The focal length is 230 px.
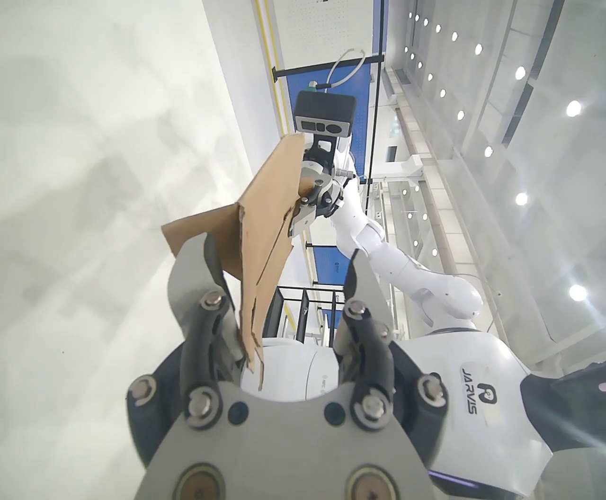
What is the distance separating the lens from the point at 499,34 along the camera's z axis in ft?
10.792

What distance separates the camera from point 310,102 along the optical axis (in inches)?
9.48

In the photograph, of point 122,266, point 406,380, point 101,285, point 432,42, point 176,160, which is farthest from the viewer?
point 432,42

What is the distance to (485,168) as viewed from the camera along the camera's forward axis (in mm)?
4138

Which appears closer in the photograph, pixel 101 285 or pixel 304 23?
pixel 101 285

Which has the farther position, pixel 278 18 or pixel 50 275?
pixel 278 18

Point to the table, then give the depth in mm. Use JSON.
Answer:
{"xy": [71, 190], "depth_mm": 212}

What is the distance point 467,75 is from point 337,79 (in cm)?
385.8

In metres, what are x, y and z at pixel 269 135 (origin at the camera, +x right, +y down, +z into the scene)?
(-0.231, -1.339, 2.536)

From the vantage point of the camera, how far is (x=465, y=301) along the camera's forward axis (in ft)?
1.707

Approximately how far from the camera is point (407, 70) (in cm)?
575.2

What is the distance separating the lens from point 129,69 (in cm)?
26.0

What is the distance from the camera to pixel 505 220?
377.9 cm

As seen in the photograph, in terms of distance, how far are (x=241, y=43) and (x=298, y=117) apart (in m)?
2.310

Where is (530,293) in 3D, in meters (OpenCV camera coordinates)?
(3.815, 0.627, 3.316)

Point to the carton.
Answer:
(260, 222)

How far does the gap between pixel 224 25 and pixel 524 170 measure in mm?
4627

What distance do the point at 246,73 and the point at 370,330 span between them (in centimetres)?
252.9

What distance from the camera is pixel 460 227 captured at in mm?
4780
